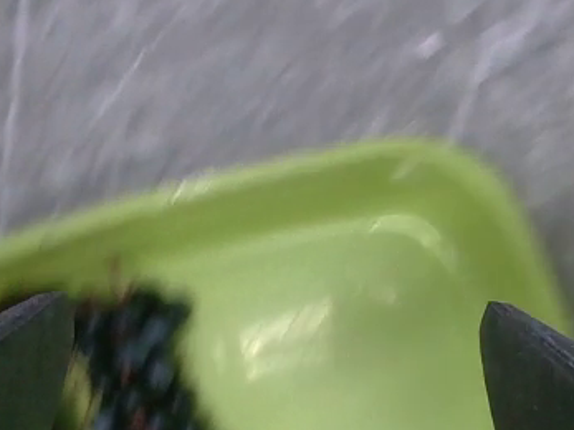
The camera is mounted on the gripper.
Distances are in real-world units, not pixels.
Prompt: Next, the distance between the spot at 19,179 and the spot at 114,42.
Response: approx. 10.6 centimetres

Prompt: how far apart the spot at 283,348 and the spot at 73,113
Response: approx. 19.8 centimetres

Prompt: Camera distance of the spot at 283,348?
Response: approx. 41.5 centimetres

Prompt: What's the depth of the spot at 200,381 in this frame?
Response: approx. 42.2 centimetres

